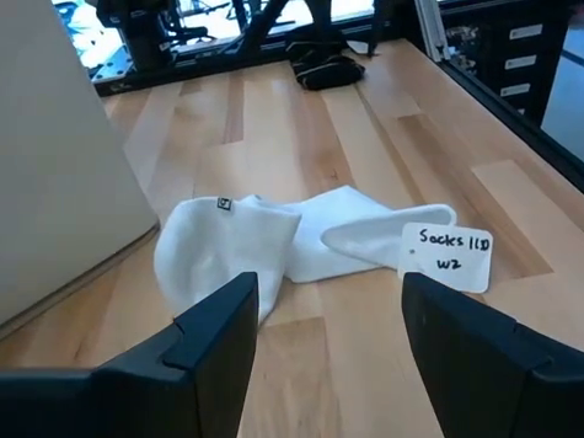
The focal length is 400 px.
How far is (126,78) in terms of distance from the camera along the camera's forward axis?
0.563m

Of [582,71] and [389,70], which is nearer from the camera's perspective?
[389,70]

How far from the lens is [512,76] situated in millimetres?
586

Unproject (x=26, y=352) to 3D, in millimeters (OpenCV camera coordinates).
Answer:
(-159, 80, 236)

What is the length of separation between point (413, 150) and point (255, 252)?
7.12 inches

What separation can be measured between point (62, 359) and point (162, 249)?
0.312ft

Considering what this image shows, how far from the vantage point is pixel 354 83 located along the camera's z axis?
46.1cm

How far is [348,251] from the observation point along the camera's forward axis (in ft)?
0.783

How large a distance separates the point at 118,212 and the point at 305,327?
0.154 m

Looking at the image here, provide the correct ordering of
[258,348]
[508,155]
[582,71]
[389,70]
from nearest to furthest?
[258,348]
[508,155]
[389,70]
[582,71]

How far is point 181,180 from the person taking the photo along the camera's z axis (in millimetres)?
358

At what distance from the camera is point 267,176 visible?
340mm

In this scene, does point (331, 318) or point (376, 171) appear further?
point (376, 171)

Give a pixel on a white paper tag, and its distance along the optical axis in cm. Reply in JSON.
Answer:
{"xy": [448, 255], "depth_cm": 21.8}

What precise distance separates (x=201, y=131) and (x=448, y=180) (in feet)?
0.863

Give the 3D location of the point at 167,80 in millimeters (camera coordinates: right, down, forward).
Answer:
(-176, -197, 568)

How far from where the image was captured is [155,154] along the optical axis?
16.04 inches

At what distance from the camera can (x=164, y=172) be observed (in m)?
0.375
